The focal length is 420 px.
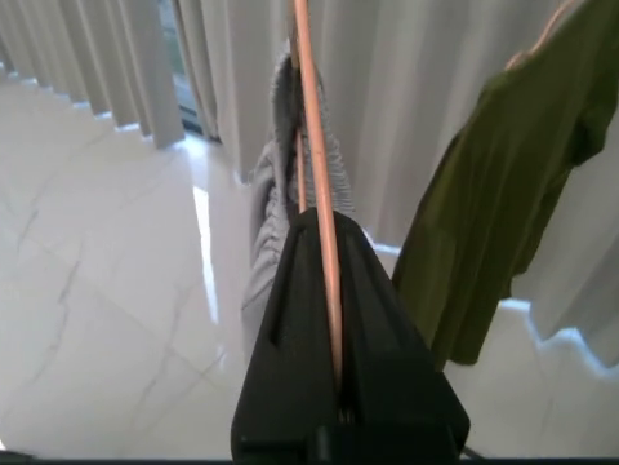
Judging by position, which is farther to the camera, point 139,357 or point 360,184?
point 360,184

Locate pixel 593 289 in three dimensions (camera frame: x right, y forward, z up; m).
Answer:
(0.774, 1.160, -0.157)

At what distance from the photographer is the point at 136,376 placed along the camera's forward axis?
1.146 meters

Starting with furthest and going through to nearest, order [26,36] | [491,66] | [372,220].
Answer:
[26,36] → [372,220] → [491,66]

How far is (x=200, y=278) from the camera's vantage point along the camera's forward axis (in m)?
1.418

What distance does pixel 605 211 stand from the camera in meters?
1.036

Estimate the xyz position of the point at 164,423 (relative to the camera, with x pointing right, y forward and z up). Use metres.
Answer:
(-0.382, 1.063, -0.501)

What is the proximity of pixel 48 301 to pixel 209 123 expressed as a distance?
1.013 metres

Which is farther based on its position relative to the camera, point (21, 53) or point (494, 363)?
point (21, 53)

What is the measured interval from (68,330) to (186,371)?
405mm

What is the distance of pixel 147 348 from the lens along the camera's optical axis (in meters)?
1.213

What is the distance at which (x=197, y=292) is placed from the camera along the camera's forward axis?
1377 millimetres

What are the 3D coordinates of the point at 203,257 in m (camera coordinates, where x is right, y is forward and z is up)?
(-0.388, 1.487, -0.091)

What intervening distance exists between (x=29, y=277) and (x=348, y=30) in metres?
1.319

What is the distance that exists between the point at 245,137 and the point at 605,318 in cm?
134.2

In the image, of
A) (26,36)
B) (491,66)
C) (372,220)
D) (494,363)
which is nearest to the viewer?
(491,66)

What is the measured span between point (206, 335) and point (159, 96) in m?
1.135

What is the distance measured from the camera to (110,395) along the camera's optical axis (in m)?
1.100

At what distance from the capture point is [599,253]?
3.583ft

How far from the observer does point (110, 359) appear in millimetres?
1175

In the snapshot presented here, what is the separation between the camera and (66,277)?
54.48 inches

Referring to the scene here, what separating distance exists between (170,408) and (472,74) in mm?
1159

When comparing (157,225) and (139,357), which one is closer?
(139,357)
